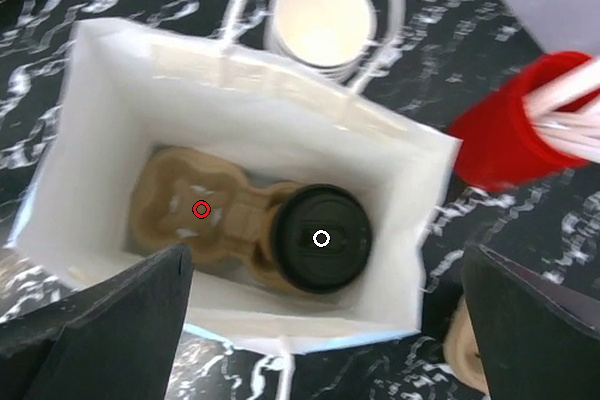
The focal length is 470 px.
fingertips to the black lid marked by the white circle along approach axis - 12.9 cm.
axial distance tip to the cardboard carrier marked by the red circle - 21.9 cm.
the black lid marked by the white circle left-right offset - Left: 0.5 cm.
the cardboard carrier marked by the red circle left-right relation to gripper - Left.
